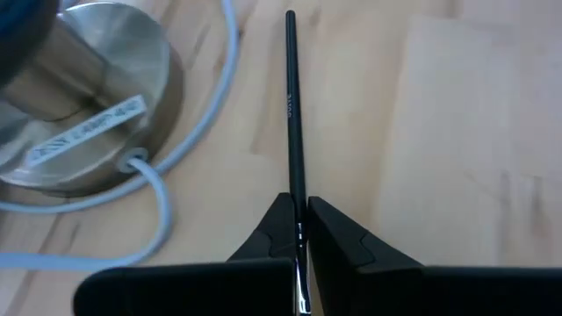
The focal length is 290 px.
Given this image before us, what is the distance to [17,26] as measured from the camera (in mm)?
85

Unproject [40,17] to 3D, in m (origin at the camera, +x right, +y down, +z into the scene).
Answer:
(-0.076, -0.045, 0.088)

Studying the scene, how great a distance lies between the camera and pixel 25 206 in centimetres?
9.3

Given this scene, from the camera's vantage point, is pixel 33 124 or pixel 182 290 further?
pixel 33 124

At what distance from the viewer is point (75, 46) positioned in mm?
97

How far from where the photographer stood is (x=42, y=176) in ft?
0.29

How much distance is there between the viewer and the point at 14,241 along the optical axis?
92 mm

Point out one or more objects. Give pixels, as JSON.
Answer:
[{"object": "pale cable", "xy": [162, 191]}, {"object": "thin dark paintbrush", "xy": [292, 114]}]

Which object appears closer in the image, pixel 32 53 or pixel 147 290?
pixel 147 290

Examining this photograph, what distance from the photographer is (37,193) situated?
95mm

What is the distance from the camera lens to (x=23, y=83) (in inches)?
3.56

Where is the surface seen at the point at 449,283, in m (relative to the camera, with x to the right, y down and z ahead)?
(0.021, 0.015, 0.035)

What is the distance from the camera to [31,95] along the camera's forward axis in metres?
0.09

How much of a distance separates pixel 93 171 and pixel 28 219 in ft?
0.10

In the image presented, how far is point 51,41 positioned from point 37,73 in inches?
0.44

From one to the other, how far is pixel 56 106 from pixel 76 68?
15 mm

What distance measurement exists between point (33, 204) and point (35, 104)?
3.4 cm
